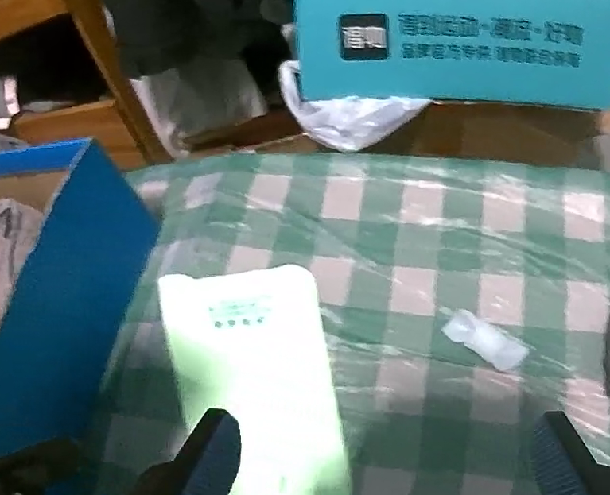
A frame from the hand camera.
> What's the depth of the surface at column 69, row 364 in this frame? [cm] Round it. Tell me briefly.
It's about 30 cm away.
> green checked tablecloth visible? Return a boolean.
true
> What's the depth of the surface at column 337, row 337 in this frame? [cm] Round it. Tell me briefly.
It's about 32 cm away.
